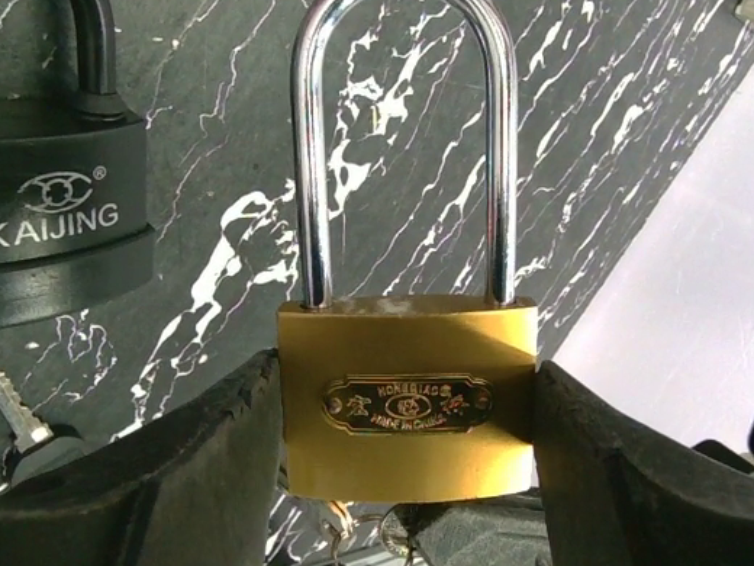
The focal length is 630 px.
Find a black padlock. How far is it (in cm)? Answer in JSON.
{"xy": [21, 237], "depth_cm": 14.4}
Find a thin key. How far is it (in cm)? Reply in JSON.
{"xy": [29, 428], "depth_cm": 20.4}
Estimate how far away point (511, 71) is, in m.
0.126
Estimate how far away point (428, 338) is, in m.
0.134
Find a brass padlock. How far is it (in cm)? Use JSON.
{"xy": [405, 367], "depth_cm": 13.5}
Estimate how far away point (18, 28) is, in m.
0.144
